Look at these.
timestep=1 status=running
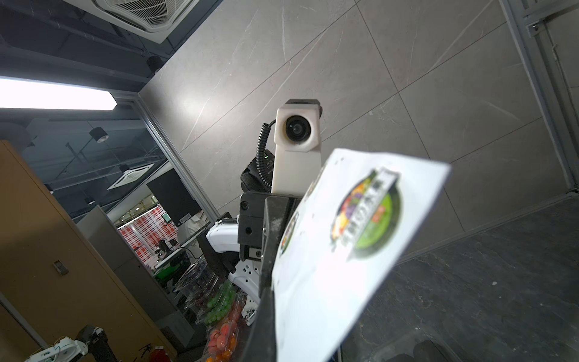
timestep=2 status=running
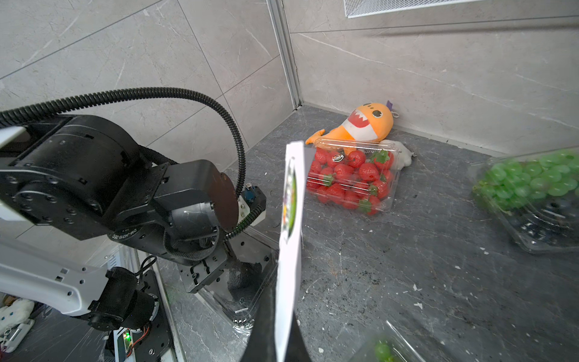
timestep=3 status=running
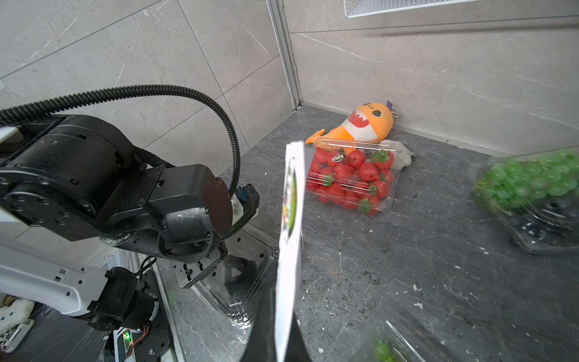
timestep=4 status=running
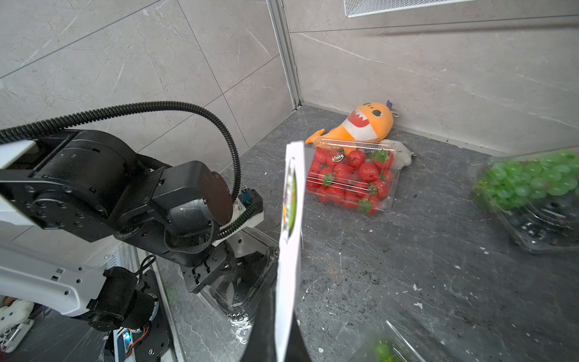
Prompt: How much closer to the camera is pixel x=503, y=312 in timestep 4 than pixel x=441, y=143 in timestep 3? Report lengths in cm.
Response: 20.6

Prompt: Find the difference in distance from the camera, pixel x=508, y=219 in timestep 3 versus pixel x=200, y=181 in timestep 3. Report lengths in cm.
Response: 14.2

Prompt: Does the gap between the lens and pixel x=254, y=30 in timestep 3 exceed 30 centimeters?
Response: Yes

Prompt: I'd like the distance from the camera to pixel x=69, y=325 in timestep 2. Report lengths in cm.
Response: 49.5

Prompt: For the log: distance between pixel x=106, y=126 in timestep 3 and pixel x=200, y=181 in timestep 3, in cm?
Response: 8.5

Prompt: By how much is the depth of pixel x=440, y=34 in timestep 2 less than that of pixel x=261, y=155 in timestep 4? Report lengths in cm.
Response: 27.8

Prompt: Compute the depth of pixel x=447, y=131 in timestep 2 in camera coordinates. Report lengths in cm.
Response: 50.9

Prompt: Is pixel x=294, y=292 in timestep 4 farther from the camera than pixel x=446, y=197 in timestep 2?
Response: No

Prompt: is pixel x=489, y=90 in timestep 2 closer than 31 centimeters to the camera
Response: No

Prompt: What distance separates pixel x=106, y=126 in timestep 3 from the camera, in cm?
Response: 16.2

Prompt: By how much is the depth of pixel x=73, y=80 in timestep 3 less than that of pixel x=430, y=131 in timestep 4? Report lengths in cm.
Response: 8.3

